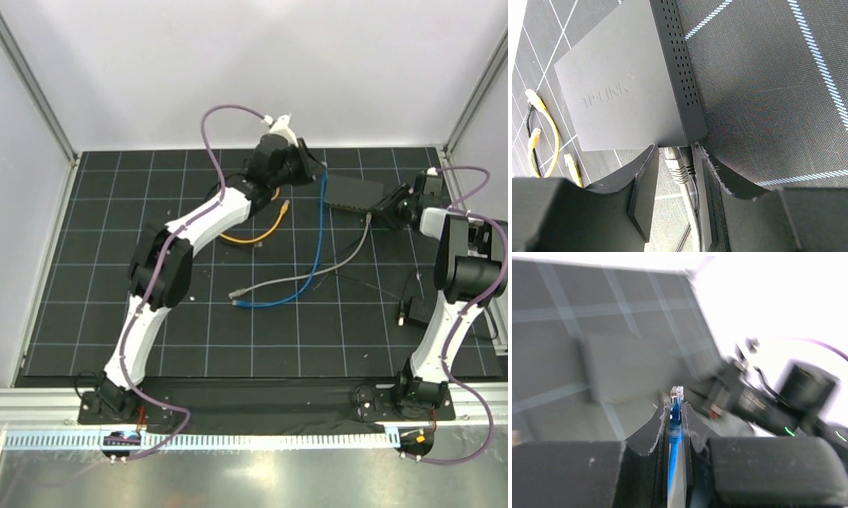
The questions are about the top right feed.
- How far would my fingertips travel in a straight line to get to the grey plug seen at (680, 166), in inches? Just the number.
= 0.5
